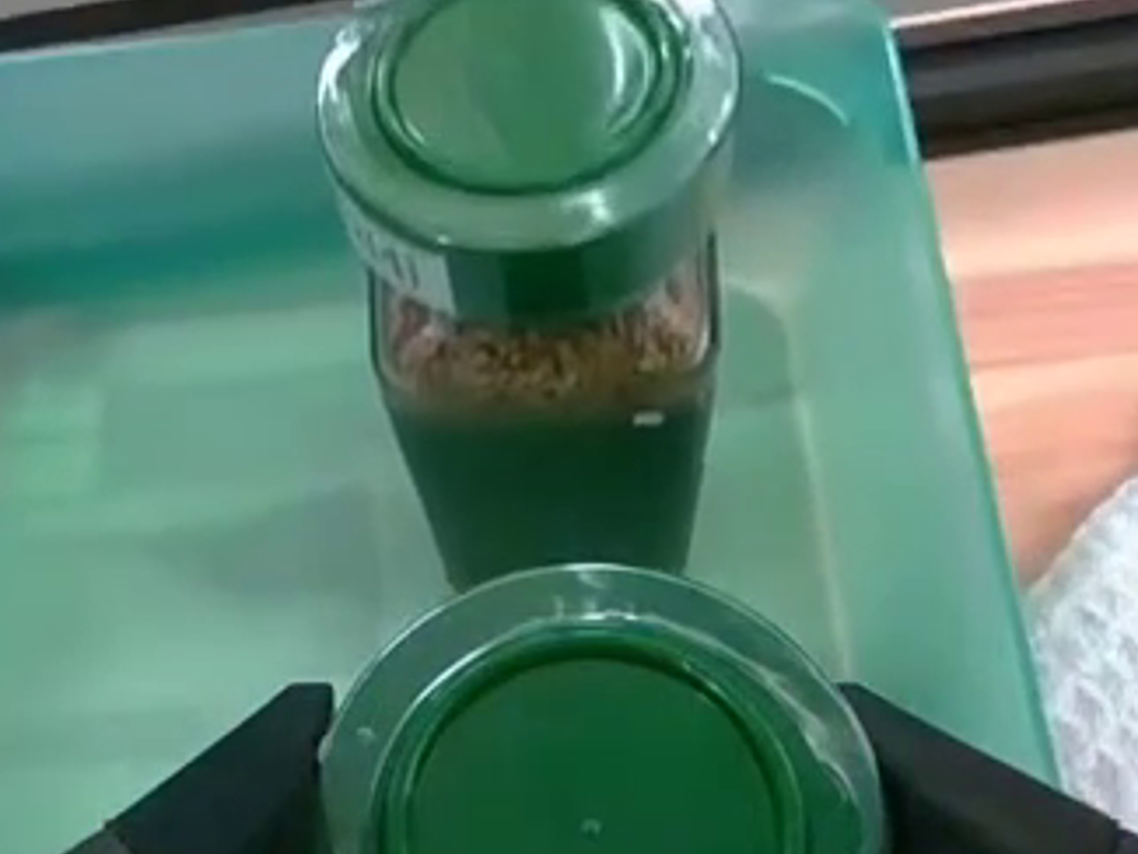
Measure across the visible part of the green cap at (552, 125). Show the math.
True size ≈ 4.3 cm
Edge pixels: (340, 188), (736, 71)
Size in pixels = √((736 - 340)² + (188 - 71)²) = 413 px
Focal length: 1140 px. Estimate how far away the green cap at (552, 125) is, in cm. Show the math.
Depth = focal length × true size / size in pixels = 1140 × 4.3 / 413 = 11.9 cm
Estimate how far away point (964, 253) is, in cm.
23.4
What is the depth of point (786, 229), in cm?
22.4
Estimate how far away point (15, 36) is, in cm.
156.5
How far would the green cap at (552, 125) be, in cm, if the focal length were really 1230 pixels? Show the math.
Depth = focal length × true size / size in pixels = 1230 × 4.3 / 413 = 12.8 cm
